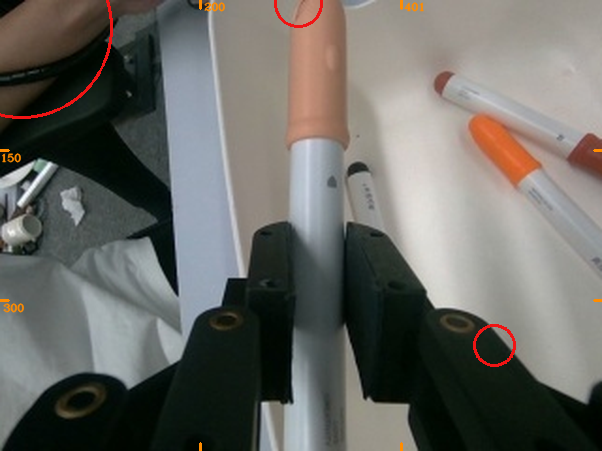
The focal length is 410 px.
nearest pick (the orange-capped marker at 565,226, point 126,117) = orange-capped marker at 565,226
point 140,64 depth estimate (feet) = 4
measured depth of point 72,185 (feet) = 4
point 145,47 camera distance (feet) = 4
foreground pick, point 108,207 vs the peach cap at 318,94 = peach cap at 318,94
